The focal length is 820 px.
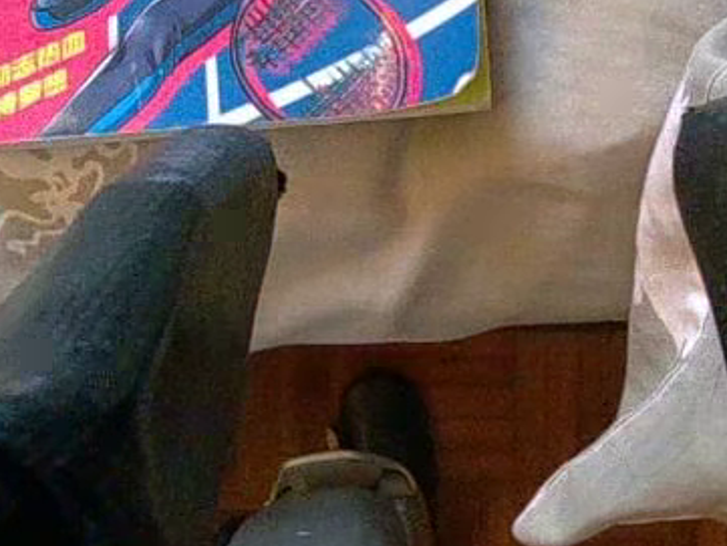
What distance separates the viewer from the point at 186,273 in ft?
0.230

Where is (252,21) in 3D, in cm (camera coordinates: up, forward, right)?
(7.0, 22.6, -3.1)

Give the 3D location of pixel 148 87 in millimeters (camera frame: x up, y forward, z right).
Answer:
(52, 232, -60)

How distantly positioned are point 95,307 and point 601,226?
0.196m

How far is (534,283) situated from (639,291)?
0.036 m

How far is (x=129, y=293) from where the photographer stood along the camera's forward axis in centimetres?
6.5

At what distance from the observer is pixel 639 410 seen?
0.212 meters

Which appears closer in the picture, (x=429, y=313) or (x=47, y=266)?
(x=47, y=266)

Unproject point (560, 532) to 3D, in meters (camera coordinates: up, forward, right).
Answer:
(-0.073, 0.228, 0.055)

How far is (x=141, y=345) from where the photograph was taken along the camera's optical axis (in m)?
0.063

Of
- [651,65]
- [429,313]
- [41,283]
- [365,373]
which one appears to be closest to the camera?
[41,283]

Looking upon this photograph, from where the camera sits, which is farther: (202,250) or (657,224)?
(657,224)

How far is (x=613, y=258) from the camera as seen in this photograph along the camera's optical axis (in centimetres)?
24.2

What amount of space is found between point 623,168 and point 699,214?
134 mm

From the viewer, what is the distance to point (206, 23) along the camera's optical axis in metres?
0.228

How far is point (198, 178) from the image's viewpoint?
80 millimetres

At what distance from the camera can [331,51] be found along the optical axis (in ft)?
0.732

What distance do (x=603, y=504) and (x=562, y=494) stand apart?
0.043 ft

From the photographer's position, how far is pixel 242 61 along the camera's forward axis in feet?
0.744

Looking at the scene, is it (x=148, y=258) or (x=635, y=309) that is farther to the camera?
(x=635, y=309)

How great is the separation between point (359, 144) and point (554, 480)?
0.112 m

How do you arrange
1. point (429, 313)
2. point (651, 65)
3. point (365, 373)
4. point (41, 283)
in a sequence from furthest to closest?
point (365, 373) → point (429, 313) → point (651, 65) → point (41, 283)

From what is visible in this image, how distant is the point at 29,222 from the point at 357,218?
9.9cm
